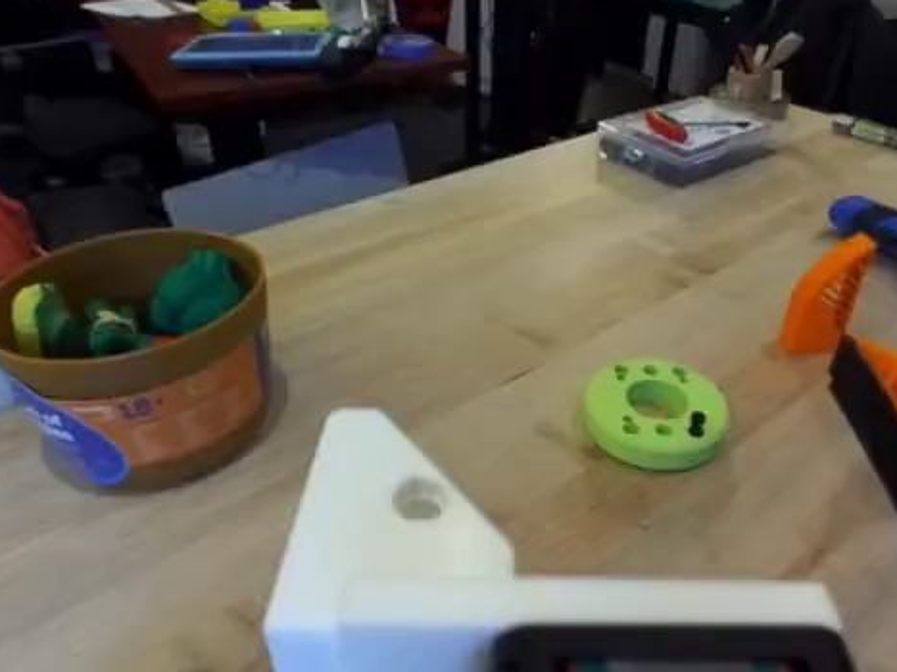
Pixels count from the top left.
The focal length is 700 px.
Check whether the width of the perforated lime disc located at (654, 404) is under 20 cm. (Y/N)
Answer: Y
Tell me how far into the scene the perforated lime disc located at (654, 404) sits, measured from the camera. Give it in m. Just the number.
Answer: 0.46
